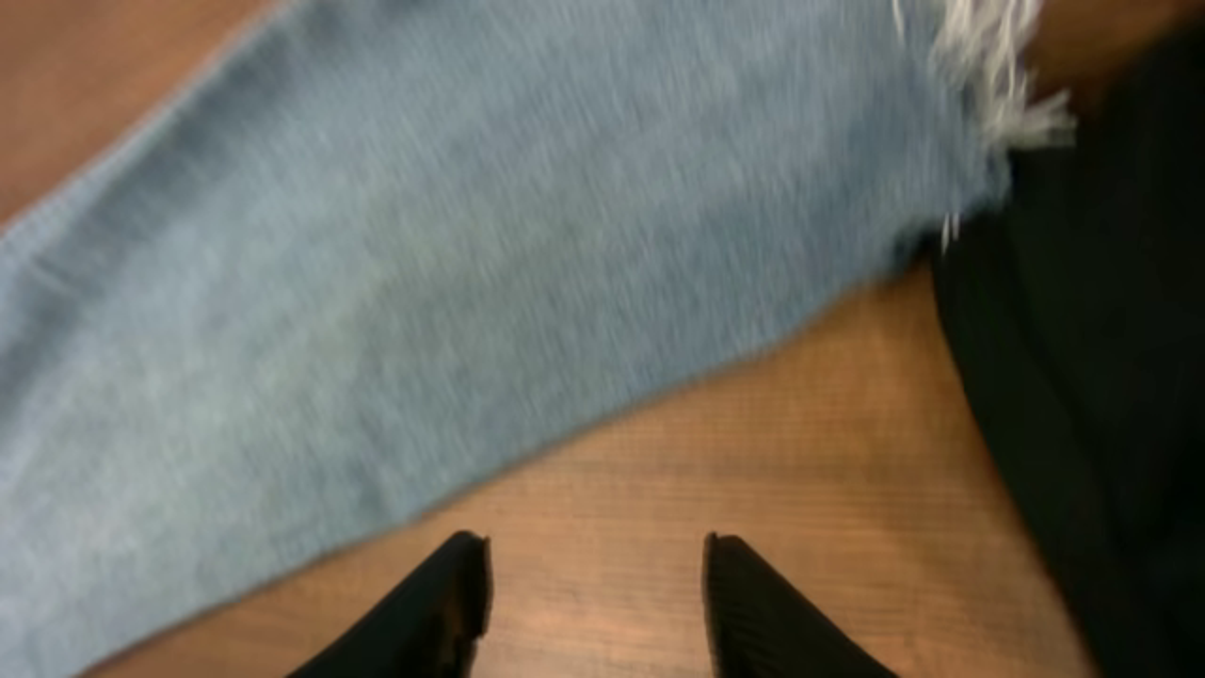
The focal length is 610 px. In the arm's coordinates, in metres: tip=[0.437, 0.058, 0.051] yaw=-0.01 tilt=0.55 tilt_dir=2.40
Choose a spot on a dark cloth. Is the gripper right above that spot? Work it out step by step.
Dark cloth: pixel (1068, 275)
Where the gripper would land: (701, 463)
Offset right in the picture ~ 0.069 m
Offset up in the picture ~ 0.045 m
Picture right, in the arm's axes = (cos(yaw), sin(yaw)) = (cos(-0.01), sin(-0.01)) = (1.000, -0.010)
Picture up, in the arm's axes = (-sin(yaw), cos(yaw)) = (0.010, 1.000)
Move = offset right * picture right + offset up * picture up = 0.069 * (1.000, -0.010) + 0.045 * (0.010, 1.000) = (0.069, 0.044) m
Target = tip + move = (0.437, 0.058) + (0.069, 0.044) = (0.506, 0.102) m
Distance to move = sqrt(0.069**2 + 0.044**2) = 0.082 m
Lined up (within 0.02 m)? 0.082 >= 0.02, so no
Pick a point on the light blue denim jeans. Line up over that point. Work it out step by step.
Light blue denim jeans: pixel (482, 209)
Where the gripper would land: (701, 463)
Offset right in the picture ~ -0.066 m
Offset up in the picture ~ 0.064 m
Picture right, in the arm's axes = (cos(yaw), sin(yaw)) = (cos(-0.01), sin(-0.01)) = (1.000, -0.010)
Picture up, in the arm's axes = (-sin(yaw), cos(yaw)) = (0.010, 1.000)
Move = offset right * picture right + offset up * picture up = -0.066 * (1.000, -0.010) + 0.064 * (0.010, 1.000) = (-0.065, 0.065) m
Target = tip + move = (0.437, 0.058) + (-0.065, 0.065) = (0.372, 0.123) m
Distance to move = sqrt((-0.065)**2 + 0.065**2) = 0.092 m
Lined up before the move (within 0.02 m)? 0.092 >= 0.02, so no
